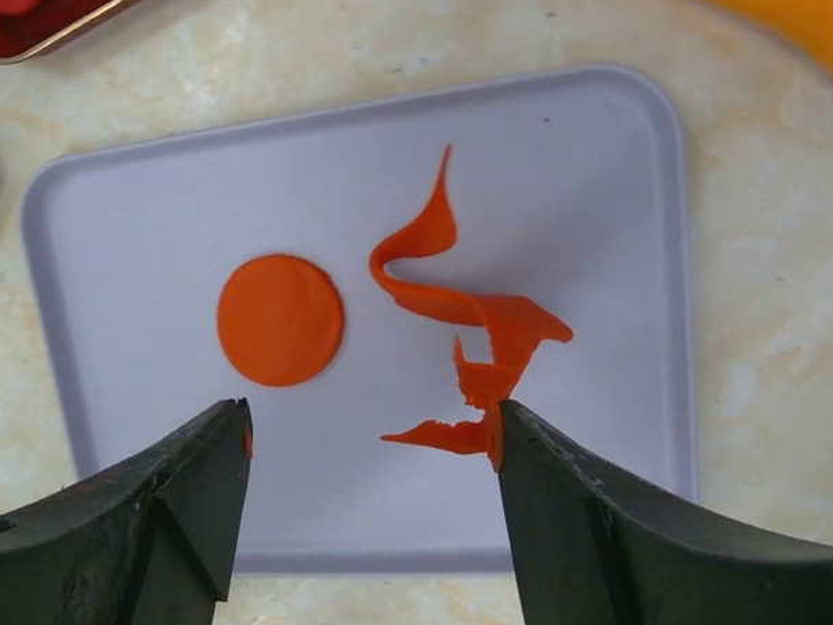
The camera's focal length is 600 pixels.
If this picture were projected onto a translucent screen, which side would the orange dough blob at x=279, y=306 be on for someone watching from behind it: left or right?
Right

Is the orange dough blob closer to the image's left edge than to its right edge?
Yes

